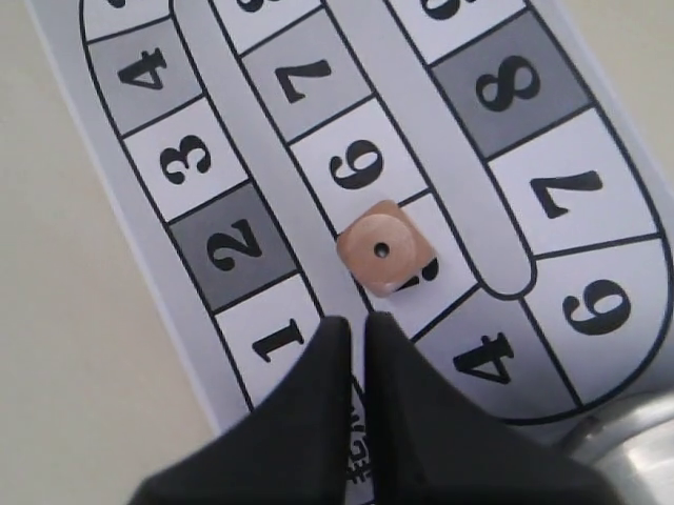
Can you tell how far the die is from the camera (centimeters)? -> 19.1 cm
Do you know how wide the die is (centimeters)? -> 2.9 cm
